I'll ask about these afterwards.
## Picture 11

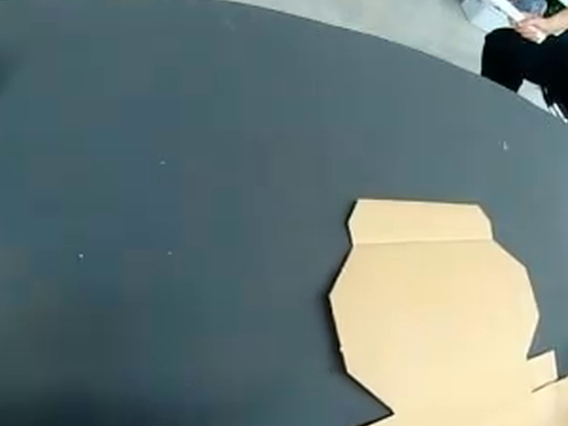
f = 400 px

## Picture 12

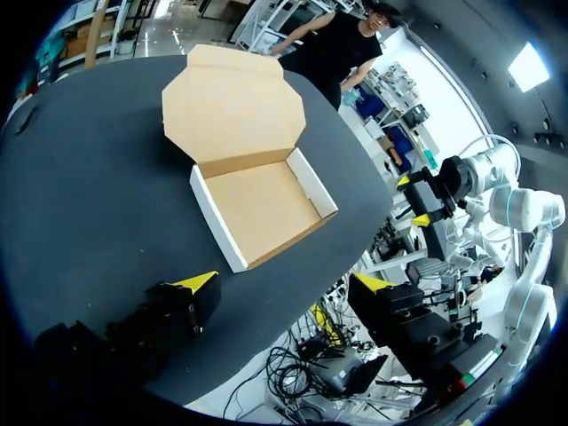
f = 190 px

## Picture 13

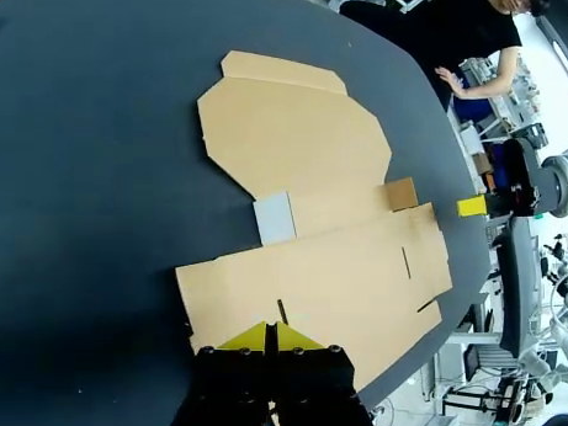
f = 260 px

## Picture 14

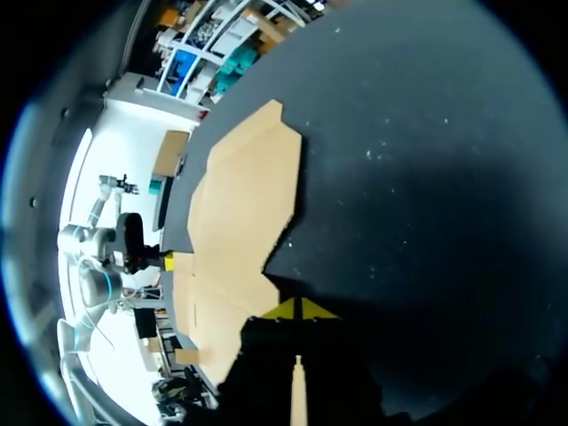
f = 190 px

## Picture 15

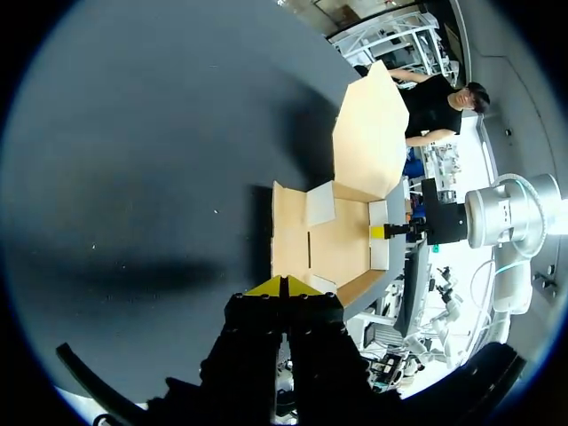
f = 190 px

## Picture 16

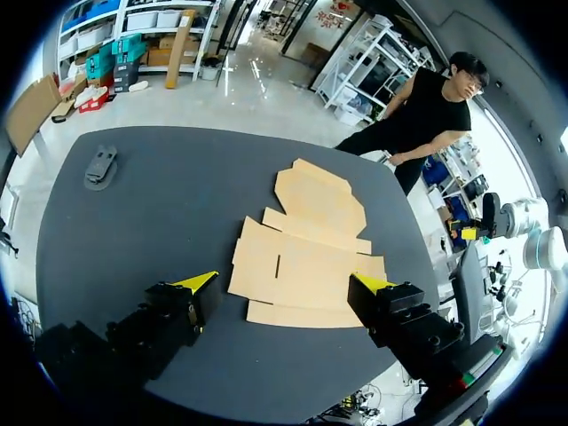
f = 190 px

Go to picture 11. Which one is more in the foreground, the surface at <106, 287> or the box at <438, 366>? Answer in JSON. {"estimate": "surface at <106, 287>"}
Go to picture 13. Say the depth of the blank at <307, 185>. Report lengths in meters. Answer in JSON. {"estimate_m": 0.254}
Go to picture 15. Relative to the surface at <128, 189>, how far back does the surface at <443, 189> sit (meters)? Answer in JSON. {"estimate_m": 3.182}
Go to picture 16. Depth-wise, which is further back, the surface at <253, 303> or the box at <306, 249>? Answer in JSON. {"estimate": "box at <306, 249>"}
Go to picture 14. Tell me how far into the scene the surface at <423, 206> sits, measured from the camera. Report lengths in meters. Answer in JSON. {"estimate_m": 0.072}
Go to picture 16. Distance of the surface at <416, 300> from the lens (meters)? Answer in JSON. {"estimate_m": 0.063}
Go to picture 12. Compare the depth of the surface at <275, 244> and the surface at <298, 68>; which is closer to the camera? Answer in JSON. {"estimate": "surface at <275, 244>"}
